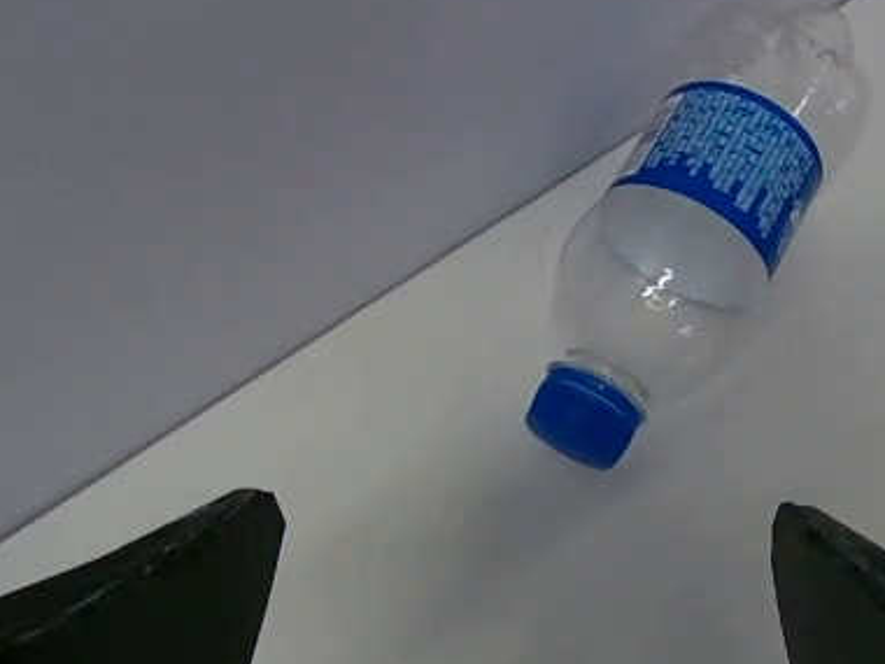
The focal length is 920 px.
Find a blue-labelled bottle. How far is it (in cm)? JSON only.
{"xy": [667, 266], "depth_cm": 25.9}
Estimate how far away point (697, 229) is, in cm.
25.6
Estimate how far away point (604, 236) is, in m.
0.263
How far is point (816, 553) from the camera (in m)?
0.125
